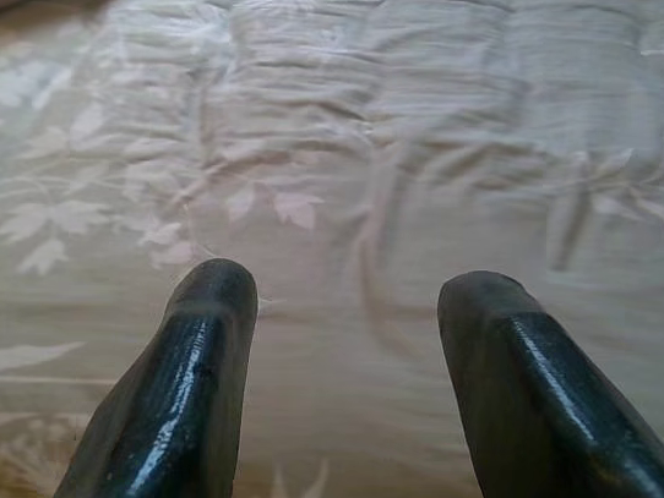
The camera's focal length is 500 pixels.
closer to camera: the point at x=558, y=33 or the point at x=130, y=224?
The point at x=130, y=224.
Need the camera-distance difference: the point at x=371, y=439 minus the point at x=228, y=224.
Approx. -7.8 cm.
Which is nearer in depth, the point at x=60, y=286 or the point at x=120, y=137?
The point at x=60, y=286.
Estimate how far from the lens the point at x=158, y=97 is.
Approx. 43.8 cm.
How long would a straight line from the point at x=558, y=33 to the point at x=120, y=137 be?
Approx. 45.2 cm.
